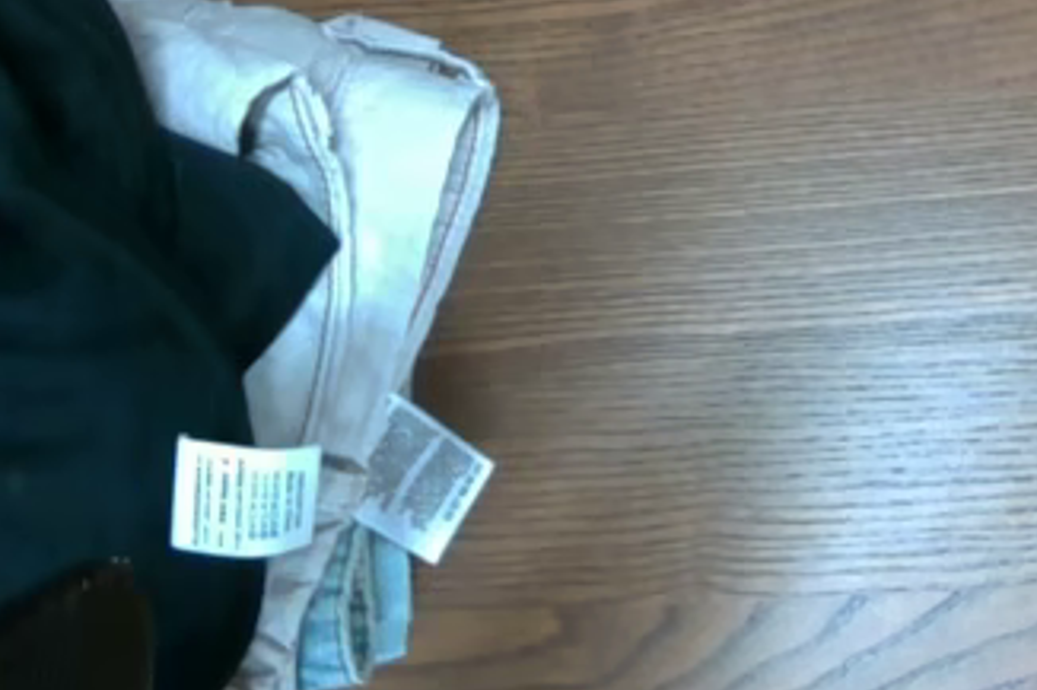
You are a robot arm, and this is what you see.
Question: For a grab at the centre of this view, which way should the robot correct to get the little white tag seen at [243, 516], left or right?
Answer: Left

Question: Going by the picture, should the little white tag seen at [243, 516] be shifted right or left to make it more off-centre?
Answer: Left

